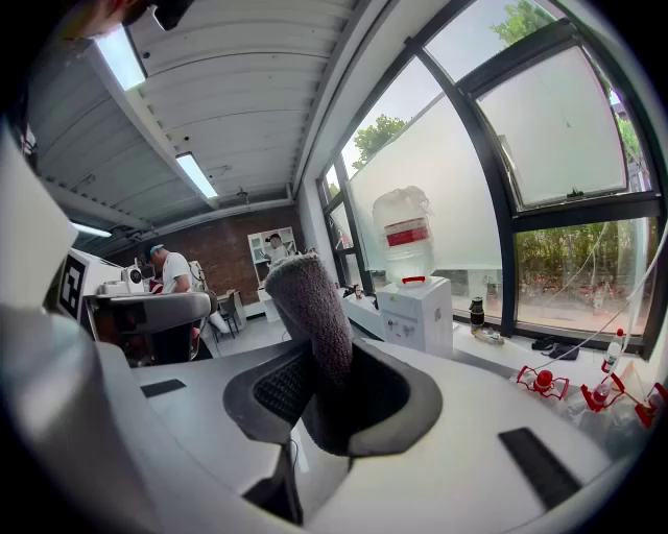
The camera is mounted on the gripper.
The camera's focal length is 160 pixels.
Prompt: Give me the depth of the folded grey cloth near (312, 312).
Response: roughly 0.3 feet

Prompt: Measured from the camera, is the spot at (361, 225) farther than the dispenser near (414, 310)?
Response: yes

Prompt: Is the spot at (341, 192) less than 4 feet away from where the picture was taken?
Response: no

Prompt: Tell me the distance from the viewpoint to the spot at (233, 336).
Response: roughly 8.3 feet

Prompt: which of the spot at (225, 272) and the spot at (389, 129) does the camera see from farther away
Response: the spot at (225, 272)

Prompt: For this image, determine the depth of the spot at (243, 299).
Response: roughly 11.0 feet

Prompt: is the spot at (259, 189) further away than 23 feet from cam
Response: no

